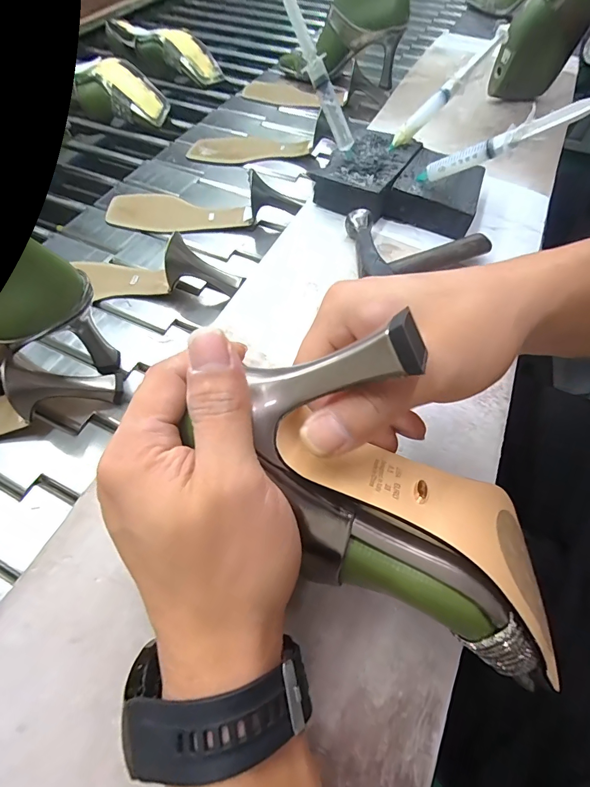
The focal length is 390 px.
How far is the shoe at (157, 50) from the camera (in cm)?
74.7
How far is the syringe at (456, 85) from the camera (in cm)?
43.8
